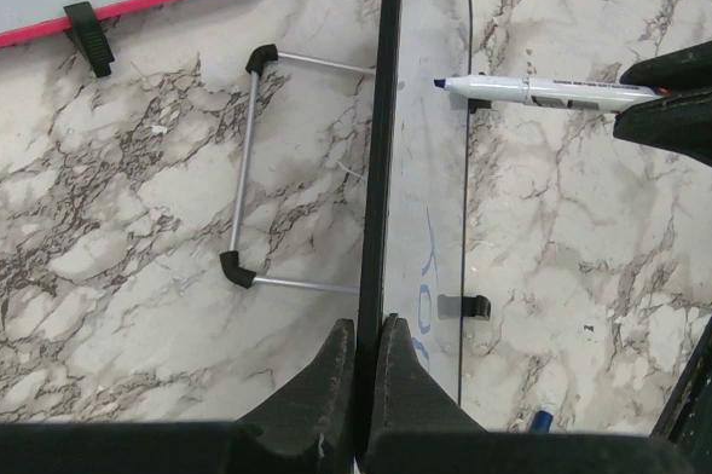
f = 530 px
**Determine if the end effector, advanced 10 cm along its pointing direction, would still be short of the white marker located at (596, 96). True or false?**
false

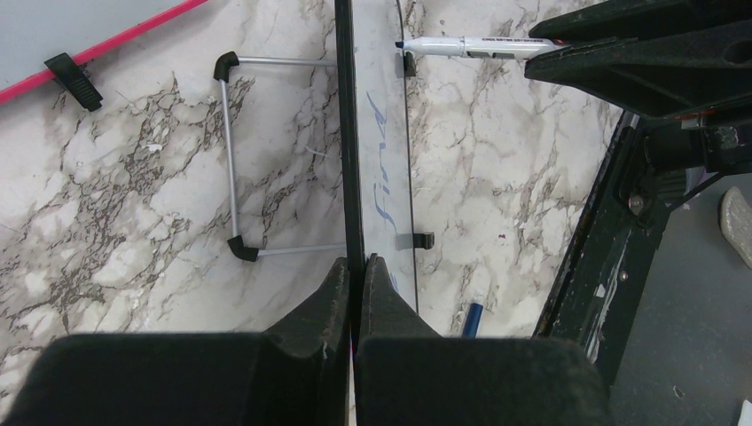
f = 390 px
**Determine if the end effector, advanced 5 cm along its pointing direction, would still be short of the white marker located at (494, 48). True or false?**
true

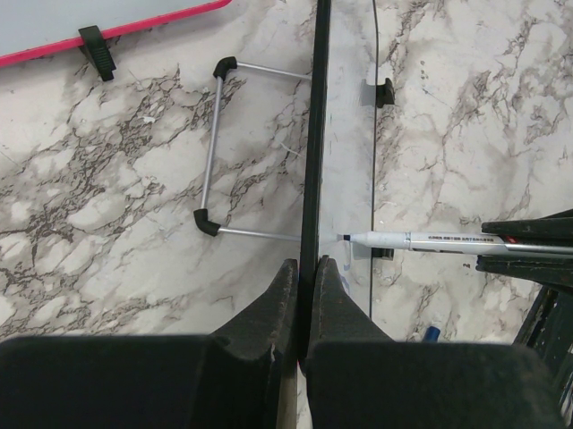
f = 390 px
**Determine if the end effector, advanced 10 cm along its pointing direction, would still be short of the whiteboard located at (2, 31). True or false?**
true

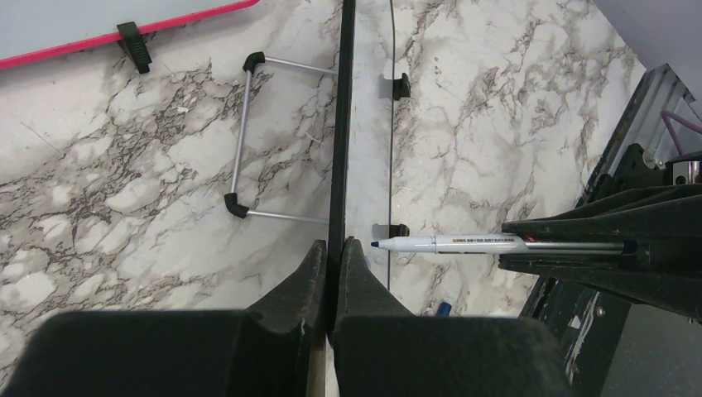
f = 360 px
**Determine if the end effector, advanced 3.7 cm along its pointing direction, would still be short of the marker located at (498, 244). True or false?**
false

